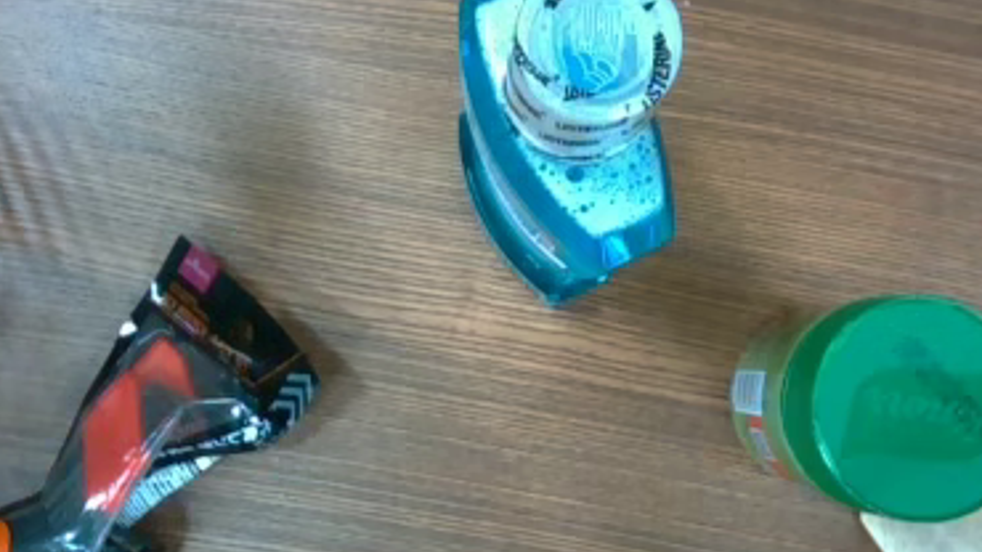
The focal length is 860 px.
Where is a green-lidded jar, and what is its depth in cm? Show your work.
Pixel: (882, 388)
Opposite edges: (882, 298), (882, 513)
Size in pixels = 513 - 298 = 215 px
Actual size: about 6.1 cm
Depth = focal length * actual size / size in pixels = 860 * 6.1 / 215 = 24.4 cm
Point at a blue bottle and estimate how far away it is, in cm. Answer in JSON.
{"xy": [571, 30], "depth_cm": 15.6}
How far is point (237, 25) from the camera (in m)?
0.33
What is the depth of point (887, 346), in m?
0.24
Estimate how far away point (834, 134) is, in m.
0.33
